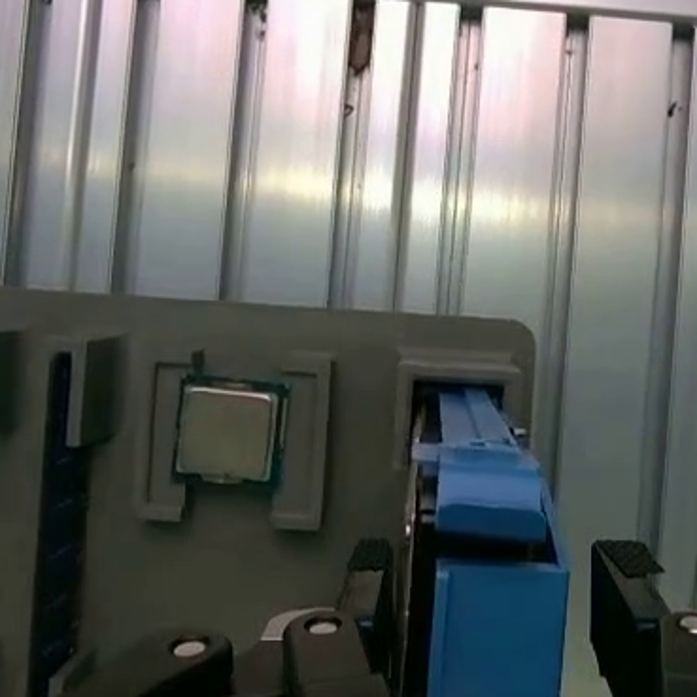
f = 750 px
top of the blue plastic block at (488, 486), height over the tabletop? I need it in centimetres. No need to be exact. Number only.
16
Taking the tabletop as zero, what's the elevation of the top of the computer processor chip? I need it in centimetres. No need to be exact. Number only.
2
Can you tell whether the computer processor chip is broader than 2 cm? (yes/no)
yes
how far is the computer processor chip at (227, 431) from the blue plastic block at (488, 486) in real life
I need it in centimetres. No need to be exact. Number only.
16
